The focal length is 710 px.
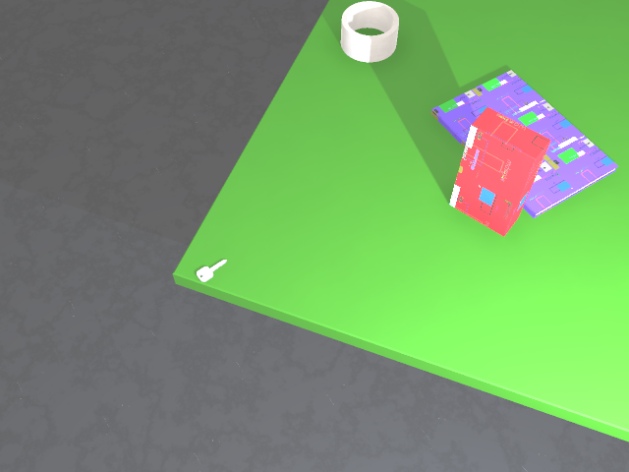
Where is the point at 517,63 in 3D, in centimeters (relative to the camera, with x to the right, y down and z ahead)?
(33.2, -28.2, 115.8)

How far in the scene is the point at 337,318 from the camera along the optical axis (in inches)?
35.46

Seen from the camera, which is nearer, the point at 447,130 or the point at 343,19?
the point at 447,130

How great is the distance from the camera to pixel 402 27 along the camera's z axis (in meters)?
1.206

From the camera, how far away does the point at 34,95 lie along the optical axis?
206.9 centimetres

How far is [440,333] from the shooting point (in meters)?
0.889

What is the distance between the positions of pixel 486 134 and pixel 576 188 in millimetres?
228

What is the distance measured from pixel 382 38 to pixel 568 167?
13.78 inches

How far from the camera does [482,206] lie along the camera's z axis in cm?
95.4

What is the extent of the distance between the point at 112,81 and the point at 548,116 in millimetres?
1429

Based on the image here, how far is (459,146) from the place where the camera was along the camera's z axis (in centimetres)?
106.0

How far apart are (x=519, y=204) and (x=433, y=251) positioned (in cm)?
12.7

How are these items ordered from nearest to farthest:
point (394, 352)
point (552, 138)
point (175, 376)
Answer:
point (394, 352) → point (552, 138) → point (175, 376)

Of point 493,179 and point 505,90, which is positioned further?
point 505,90

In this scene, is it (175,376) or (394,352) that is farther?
(175,376)

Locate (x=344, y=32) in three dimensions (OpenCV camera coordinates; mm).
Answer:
(48, -328, 1142)

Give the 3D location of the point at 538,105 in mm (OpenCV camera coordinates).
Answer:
(345, -201, 1092)

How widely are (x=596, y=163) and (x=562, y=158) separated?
4.8 cm

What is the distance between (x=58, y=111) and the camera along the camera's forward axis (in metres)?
2.035

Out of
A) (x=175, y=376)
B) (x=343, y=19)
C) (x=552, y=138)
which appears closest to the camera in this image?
(x=552, y=138)

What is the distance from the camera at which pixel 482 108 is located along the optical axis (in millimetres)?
1089

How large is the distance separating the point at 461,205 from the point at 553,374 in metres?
0.259

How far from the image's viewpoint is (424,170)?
3.391 feet
